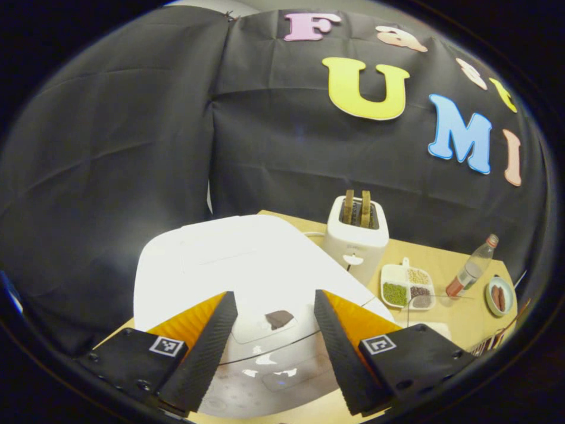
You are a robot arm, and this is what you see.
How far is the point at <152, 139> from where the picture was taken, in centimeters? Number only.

46.1

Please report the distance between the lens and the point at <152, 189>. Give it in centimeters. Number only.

52.0

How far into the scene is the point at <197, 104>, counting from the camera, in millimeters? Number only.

546

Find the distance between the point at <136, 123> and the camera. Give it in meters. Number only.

0.386

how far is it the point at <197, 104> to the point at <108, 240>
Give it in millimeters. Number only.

625

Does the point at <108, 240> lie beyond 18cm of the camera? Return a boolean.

True

